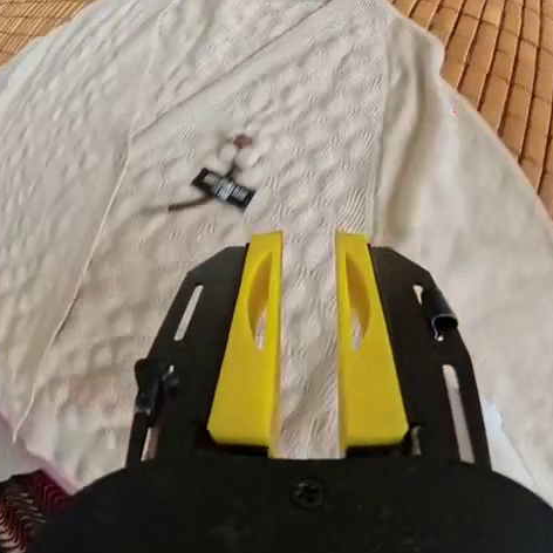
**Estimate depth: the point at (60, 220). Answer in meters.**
Looks like 0.286m.

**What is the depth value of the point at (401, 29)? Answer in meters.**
That's 0.261m.

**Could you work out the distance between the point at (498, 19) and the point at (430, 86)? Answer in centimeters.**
About 16.4cm.

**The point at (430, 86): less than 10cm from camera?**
No

